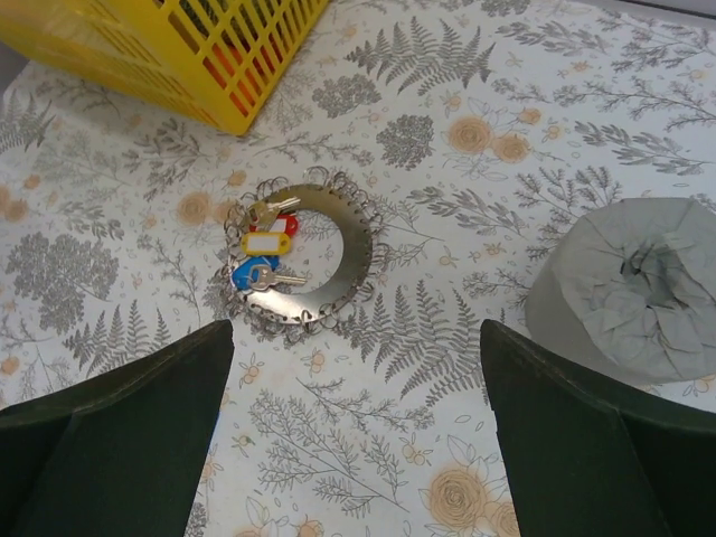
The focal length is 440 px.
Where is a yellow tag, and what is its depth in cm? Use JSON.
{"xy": [260, 243], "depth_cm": 41.2}
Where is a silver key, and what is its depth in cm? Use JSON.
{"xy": [264, 279], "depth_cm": 40.6}
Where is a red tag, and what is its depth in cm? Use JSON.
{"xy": [286, 223], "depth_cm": 42.1}
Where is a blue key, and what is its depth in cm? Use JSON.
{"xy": [242, 280], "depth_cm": 40.6}
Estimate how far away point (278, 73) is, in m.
0.469
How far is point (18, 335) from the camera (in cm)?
45.9
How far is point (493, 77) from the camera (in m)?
0.430
